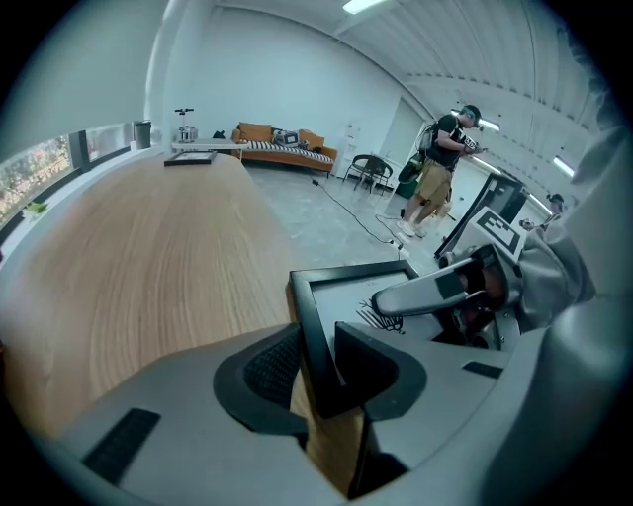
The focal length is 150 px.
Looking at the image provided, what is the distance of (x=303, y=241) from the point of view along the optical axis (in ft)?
3.368

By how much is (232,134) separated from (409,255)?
2842mm

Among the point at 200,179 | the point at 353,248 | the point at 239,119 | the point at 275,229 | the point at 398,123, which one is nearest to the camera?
the point at 275,229

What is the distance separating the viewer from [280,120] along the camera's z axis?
222.5 centimetres

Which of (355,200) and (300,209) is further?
(355,200)

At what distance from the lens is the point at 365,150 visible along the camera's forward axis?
3.309m

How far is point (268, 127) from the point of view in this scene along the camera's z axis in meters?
2.162

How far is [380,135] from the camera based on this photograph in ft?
10.339

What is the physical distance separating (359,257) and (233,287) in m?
1.063

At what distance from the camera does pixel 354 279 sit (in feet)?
0.477

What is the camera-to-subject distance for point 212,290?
113mm

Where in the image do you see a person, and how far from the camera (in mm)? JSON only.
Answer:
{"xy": [440, 163], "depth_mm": 1180}

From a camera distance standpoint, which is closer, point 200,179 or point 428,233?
point 200,179

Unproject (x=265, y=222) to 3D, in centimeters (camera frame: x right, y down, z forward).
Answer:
(-7.3, -3.9, 21.1)

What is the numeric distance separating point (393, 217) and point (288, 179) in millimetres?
1722

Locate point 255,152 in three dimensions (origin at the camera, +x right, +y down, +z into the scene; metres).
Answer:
(-0.913, -1.486, 1.963)

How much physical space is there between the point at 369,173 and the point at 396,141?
2.086m

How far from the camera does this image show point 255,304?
0.381 feet
